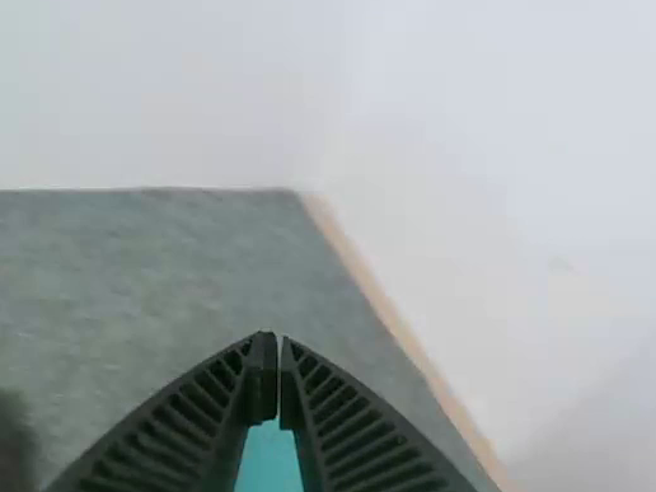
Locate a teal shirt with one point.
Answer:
[261,491]

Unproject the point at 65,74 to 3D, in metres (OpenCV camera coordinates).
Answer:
(-0.219, -0.143, 0.479)

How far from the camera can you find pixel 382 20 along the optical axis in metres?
0.581

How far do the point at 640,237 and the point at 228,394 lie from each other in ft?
1.456

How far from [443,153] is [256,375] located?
1.626 ft

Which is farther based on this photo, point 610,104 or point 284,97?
point 284,97

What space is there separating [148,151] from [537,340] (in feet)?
1.377

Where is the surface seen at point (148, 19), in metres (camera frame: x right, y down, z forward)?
(-0.149, -0.187, 0.477)

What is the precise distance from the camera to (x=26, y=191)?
1.794ft

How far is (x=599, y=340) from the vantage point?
1.642 feet

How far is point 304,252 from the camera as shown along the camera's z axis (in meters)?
0.672

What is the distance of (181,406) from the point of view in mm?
103

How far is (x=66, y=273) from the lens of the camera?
0.510 metres

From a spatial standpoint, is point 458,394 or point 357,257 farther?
point 357,257

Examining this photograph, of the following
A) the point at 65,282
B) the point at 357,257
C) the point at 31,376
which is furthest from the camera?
the point at 357,257

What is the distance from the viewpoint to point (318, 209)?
0.746 meters

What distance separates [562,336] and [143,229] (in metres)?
0.420

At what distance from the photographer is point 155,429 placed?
94mm
